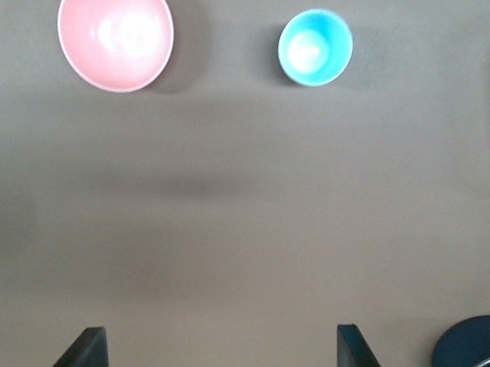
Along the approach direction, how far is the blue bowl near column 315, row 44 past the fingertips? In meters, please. approximately 0.34 m
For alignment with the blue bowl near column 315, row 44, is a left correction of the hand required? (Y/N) N
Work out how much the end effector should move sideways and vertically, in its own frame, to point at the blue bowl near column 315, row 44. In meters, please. right by 0.10 m, up by 0.20 m
